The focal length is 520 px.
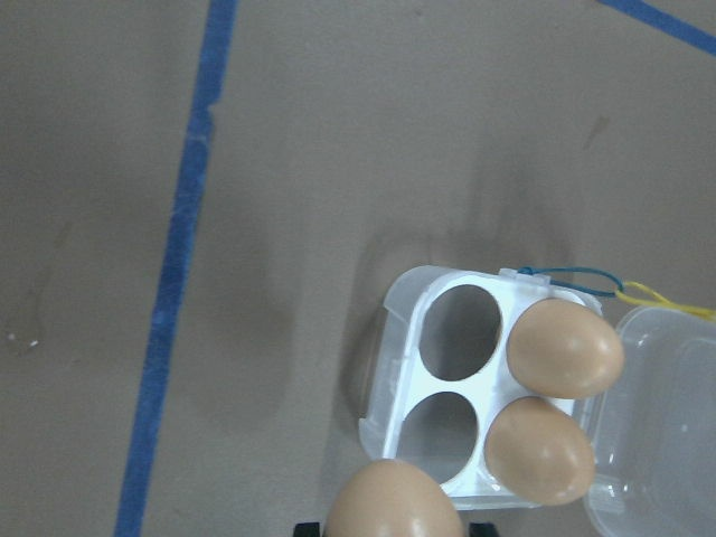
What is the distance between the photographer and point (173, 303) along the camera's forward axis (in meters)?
0.204

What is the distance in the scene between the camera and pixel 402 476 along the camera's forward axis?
0.524 ft

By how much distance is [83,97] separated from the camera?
0.600 ft

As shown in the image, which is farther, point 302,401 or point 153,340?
point 302,401

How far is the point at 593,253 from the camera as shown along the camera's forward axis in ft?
0.933

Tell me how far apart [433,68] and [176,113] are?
0.113 meters

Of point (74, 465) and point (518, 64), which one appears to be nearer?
point (74, 465)

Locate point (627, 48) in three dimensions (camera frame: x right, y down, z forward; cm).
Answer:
(14.2, -11.8, 27.4)

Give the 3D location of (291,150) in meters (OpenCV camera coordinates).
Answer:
(-0.028, -0.050, 0.213)

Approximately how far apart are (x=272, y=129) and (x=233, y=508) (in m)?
0.162

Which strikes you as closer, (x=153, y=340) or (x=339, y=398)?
(x=153, y=340)

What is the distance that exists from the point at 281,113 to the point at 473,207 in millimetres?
101

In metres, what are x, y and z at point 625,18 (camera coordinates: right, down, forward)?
(0.140, -0.133, 0.271)

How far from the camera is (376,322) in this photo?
0.784 ft

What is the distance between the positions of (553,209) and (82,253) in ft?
0.716

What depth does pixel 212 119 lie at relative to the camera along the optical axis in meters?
0.200

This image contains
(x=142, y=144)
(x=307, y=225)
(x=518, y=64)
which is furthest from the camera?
(x=518, y=64)

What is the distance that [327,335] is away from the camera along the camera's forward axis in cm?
23.1

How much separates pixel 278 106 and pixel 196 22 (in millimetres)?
42

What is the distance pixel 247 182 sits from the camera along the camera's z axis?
0.684 ft

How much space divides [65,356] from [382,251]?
0.133 m

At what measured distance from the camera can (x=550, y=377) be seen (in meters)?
0.218

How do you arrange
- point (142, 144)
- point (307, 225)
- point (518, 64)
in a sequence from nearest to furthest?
point (142, 144)
point (307, 225)
point (518, 64)
